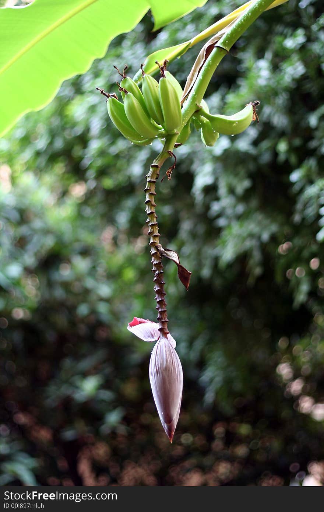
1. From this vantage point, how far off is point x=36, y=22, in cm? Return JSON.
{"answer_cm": 160.9}
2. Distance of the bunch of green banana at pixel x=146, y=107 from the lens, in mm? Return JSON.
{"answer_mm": 1272}
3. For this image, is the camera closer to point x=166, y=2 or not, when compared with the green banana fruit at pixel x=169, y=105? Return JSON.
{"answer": false}
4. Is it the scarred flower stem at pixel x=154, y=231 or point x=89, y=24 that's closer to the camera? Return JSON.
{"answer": "scarred flower stem at pixel x=154, y=231"}
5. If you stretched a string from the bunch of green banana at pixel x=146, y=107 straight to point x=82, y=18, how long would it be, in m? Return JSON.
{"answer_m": 0.477}
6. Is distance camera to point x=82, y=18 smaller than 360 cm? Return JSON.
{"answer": true}
